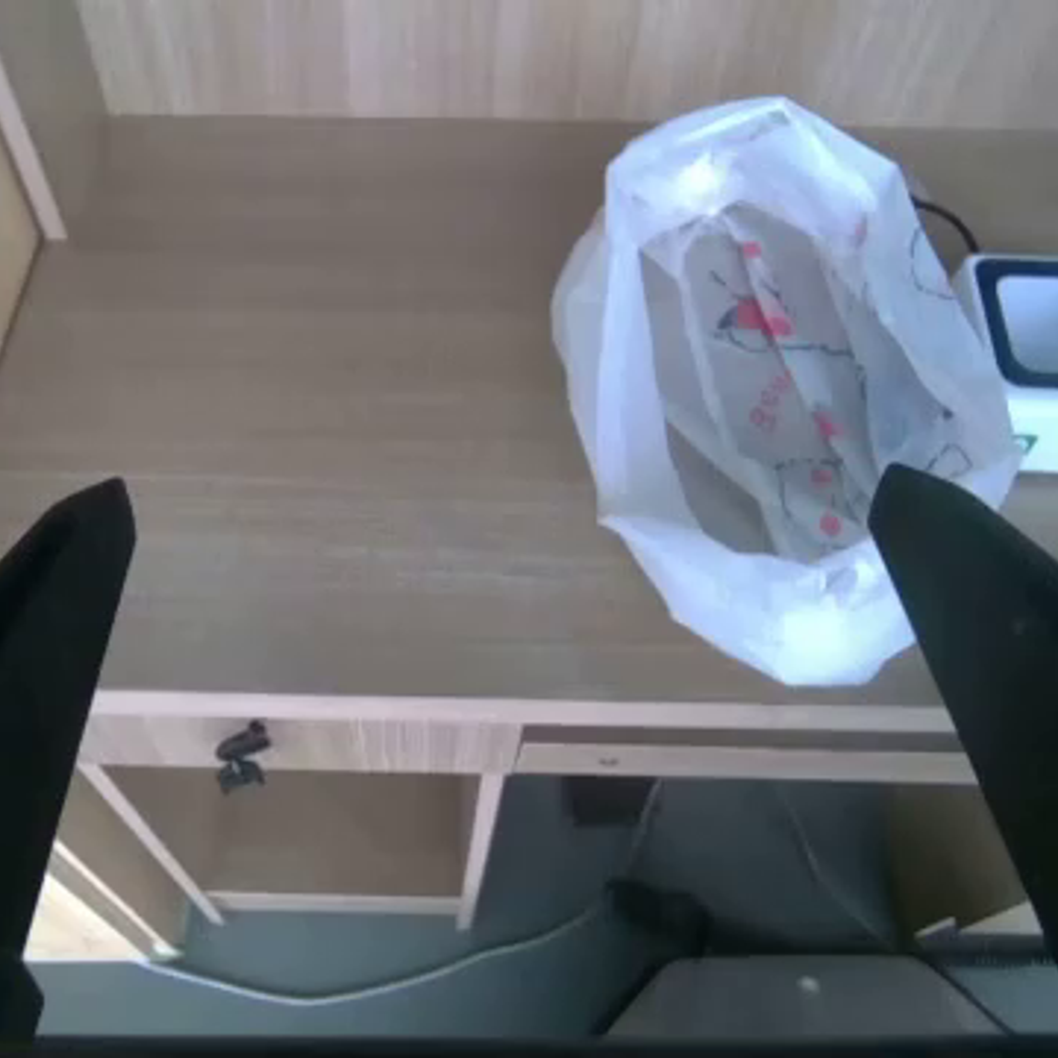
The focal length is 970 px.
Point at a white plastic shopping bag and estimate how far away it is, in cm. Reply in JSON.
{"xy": [771, 348], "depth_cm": 57.6}
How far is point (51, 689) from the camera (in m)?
0.104
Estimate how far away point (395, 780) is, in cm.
103.9
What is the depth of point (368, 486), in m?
0.524
